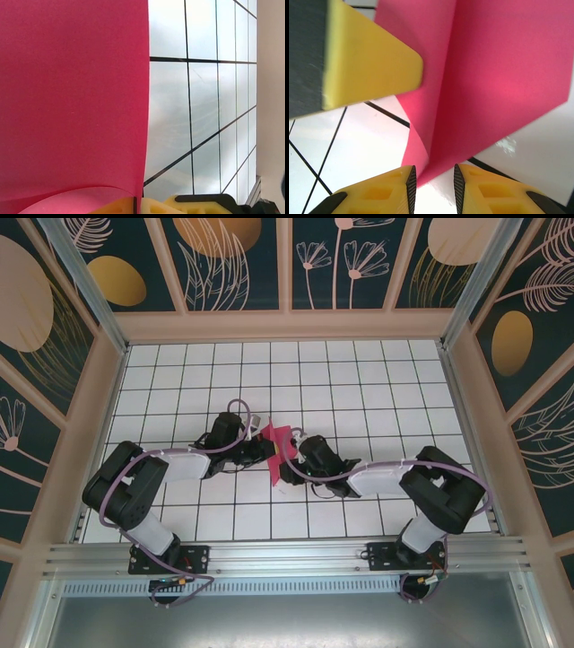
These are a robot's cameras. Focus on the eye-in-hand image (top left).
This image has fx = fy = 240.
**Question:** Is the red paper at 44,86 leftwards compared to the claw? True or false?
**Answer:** true

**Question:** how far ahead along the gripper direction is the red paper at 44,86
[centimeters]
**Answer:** 4.1

